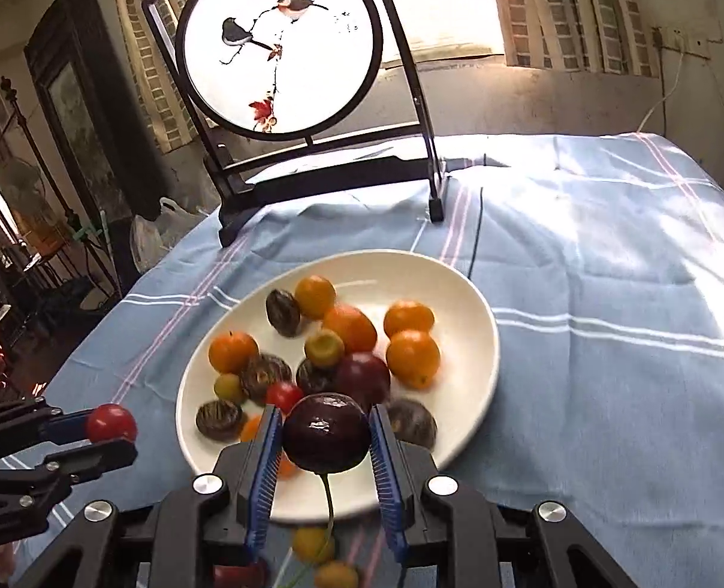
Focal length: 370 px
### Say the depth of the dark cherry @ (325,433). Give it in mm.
104 mm

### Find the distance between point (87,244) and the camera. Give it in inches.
69.6 in

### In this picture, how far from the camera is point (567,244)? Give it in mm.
346 mm

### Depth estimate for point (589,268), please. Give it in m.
0.311 m

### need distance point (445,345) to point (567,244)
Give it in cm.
19.3 cm

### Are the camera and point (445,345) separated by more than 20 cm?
yep

